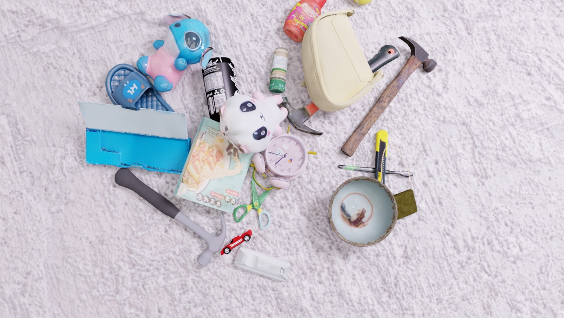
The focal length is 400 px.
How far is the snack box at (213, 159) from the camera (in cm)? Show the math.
Edges: (218, 122), (191, 201)
Physical span ≈ 19.7 cm
Span in the image = √((218 − 191)² + (201 − 122)²) = 83 px
Depth = focal length × physical span ÷ span in the image = 400 × 19.7 ÷ 83 = 94.9 cm
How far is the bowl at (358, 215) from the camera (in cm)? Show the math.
Edges: (362, 176), (362, 246)
Physical span ≈ 16.7 cm
Span in the image = 246 − 176 = 70 px
Depth = focal length × physical span ÷ span in the image = 400 × 16.7 ÷ 70 = 95.4 cm
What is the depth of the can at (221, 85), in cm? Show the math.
Edges: (209, 60), (219, 121)
Physical span ≈ 15.1 cm
Span in the image = √((219 − 209)² + (121 − 60)²) = 62 px
Depth = focal length × physical span ÷ span in the image = 400 × 15.1 ÷ 62 = 97.4 cm
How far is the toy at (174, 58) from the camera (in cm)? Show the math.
Edges: (198, 19), (155, 89)
Physical span ≈ 19.3 cm
Span in the image = √((198 − 155)² + (89 − 19)²) = 82 px
Depth = focal length × physical span ÷ span in the image = 400 × 19.3 ÷ 82 = 94.1 cm
